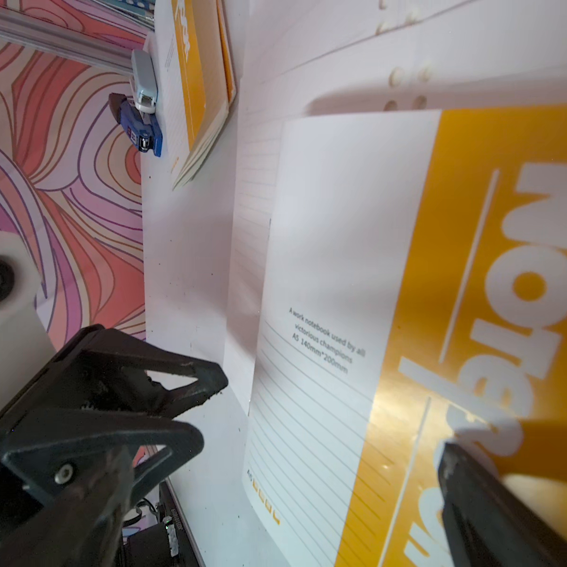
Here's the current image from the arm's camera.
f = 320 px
gripper pushed 4 centimetres where it points... still short of the notebook located at (509, 294)?

no

Is the target, the notebook located at (509, 294), left or right of where the fingers are?

right

